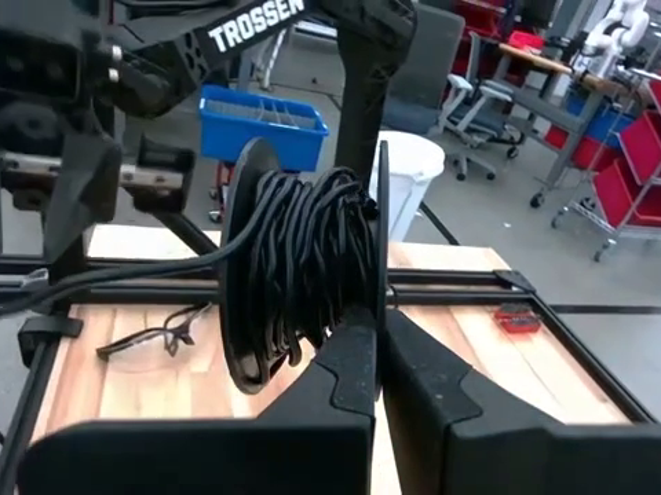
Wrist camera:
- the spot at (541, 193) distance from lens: 3475 millimeters.
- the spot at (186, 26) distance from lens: 336 millimeters.
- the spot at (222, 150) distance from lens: 1987 millimeters.
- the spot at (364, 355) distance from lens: 78 millimeters.
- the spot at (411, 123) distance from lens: 2756 millimeters.
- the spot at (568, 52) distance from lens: 3635 millimeters.
